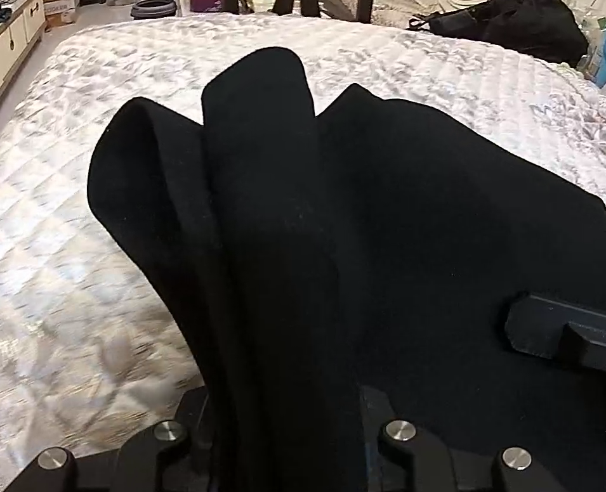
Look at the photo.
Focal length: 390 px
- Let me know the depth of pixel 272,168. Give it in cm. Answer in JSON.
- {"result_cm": 8.7}
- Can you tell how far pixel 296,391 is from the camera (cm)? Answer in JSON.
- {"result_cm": 7.1}
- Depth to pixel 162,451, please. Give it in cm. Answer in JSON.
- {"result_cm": 6.7}
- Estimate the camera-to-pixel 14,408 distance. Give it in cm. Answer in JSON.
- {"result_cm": 13.1}
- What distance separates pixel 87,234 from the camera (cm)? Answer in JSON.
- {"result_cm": 20.3}
